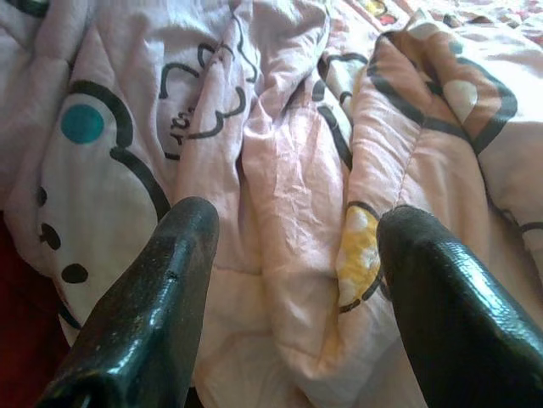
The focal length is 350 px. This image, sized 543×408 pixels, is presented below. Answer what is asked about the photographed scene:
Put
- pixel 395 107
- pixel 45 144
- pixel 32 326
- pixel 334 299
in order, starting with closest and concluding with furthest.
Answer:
pixel 334 299, pixel 45 144, pixel 395 107, pixel 32 326

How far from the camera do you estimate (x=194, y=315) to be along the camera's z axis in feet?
0.246

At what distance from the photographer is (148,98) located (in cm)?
24.1

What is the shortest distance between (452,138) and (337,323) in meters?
0.154

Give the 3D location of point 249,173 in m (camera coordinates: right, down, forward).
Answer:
(-0.016, -0.020, 0.239)

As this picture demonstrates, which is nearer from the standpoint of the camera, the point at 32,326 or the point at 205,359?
the point at 205,359

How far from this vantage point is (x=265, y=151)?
246 mm

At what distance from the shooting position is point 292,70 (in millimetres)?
304

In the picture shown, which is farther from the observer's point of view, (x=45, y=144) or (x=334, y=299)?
(x=45, y=144)

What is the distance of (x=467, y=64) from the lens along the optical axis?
0.867ft

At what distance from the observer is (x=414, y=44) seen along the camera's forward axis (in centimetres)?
30.2

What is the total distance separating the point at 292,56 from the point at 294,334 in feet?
0.778

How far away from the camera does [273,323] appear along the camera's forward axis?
0.214 meters

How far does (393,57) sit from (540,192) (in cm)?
16.8

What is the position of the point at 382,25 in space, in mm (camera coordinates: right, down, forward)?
(161, -257, 498)

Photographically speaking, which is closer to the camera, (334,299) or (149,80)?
(334,299)

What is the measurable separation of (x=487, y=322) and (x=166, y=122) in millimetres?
231

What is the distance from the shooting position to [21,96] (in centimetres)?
22.8

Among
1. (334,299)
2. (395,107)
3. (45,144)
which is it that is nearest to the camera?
(334,299)

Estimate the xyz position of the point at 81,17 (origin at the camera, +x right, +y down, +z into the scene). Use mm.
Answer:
(-131, -127, 235)

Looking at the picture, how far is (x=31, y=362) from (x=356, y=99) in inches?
15.20

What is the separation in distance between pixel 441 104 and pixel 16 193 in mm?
325

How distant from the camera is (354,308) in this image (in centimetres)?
20.1
